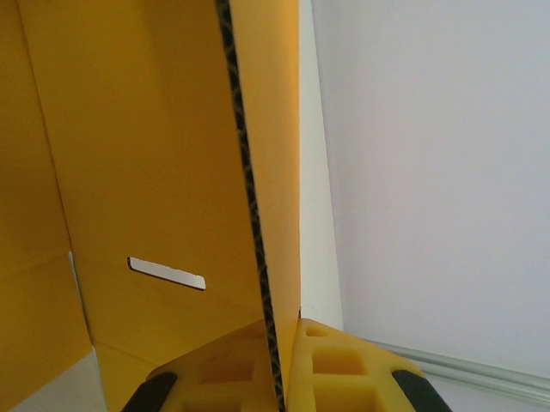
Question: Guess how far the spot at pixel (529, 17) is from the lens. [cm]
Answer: About 33.2 cm.

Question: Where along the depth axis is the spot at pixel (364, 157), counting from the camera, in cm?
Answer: About 47.1 cm.

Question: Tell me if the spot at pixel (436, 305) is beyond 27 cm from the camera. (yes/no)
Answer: Yes.

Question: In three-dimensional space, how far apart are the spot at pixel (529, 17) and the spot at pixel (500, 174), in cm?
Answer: About 17.1 cm.

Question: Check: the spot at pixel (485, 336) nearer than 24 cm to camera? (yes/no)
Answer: No.

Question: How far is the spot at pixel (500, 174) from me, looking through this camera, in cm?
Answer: About 41.1 cm.

